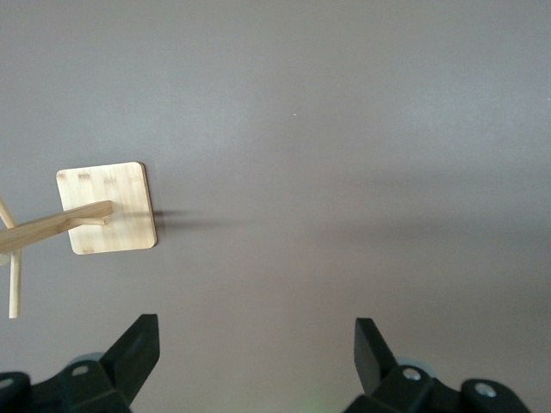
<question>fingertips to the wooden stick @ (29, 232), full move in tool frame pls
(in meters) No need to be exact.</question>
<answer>0.29 metres to the left; 0.01 metres up; 0.24 metres forward</answer>
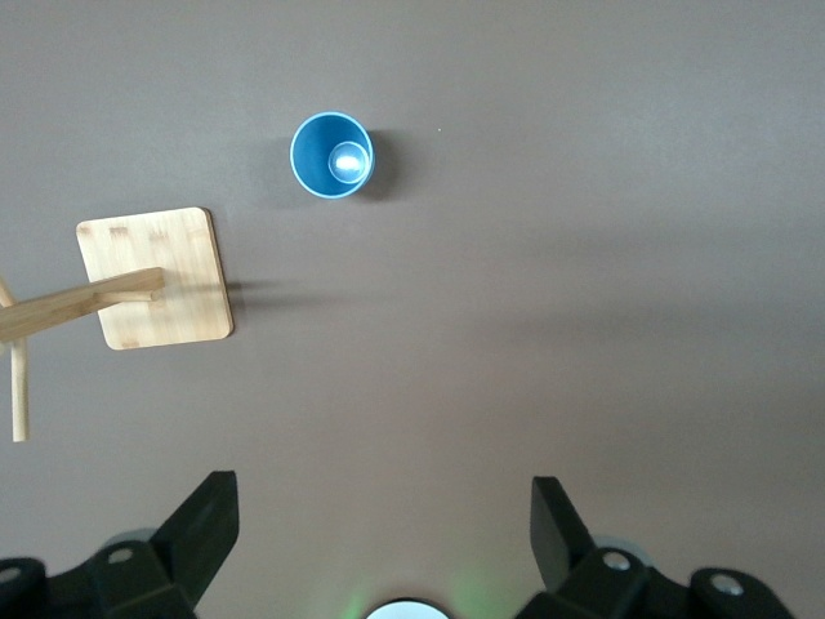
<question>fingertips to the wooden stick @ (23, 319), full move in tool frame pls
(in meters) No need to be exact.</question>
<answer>0.30 metres to the left; 0.04 metres up; 0.23 metres forward</answer>
